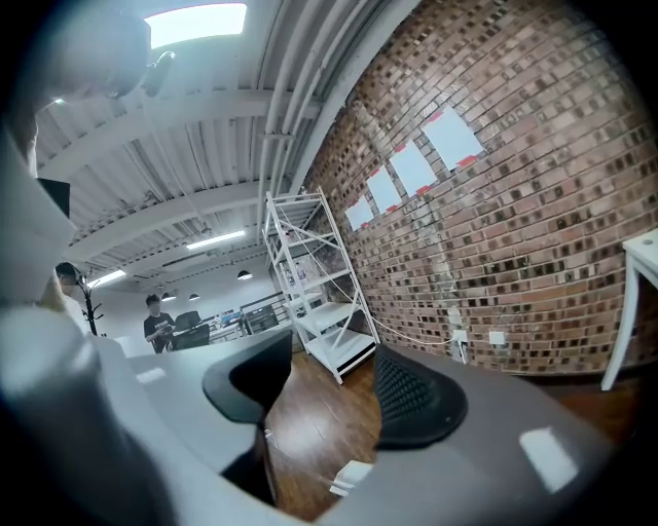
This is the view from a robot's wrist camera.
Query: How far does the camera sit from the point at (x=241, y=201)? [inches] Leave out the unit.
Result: 88.3
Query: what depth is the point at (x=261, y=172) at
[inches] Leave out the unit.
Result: 69.1
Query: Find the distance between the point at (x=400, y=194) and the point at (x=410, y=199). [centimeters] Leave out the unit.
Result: 8.2
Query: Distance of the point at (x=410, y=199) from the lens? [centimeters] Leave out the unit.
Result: 87.5
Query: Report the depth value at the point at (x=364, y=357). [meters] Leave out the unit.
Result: 1.422
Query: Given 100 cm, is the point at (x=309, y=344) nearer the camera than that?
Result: Nope
